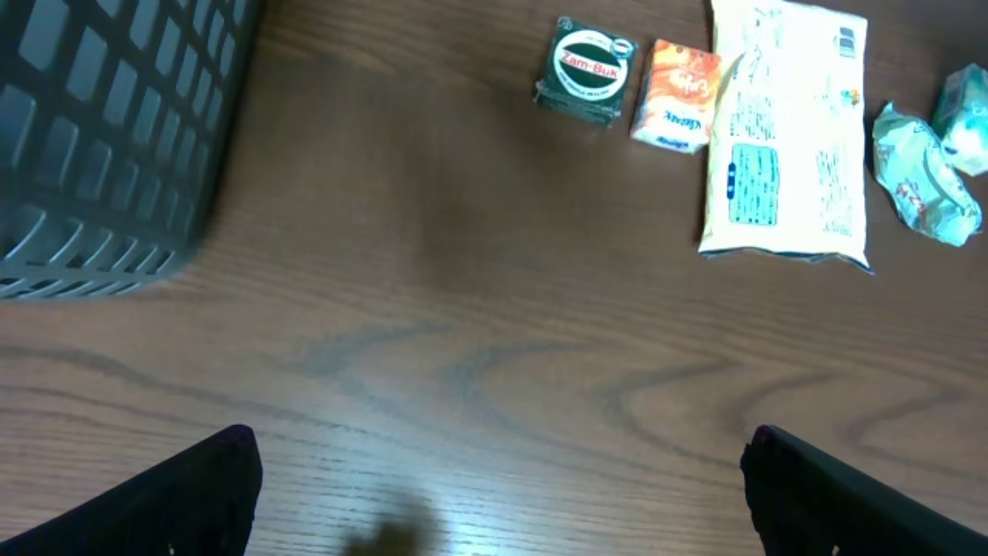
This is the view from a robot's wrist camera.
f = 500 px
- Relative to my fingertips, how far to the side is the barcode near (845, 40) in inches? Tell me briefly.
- Close to 10.4 in right.
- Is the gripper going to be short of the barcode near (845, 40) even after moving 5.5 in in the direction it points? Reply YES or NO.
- YES.
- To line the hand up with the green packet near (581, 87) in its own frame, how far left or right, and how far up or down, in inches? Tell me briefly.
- Go 2.4 in right and 1.5 in up.
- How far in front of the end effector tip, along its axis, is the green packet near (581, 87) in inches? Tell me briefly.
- Roughly 12.4 in.
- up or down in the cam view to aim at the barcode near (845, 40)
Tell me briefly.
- Direction: up.
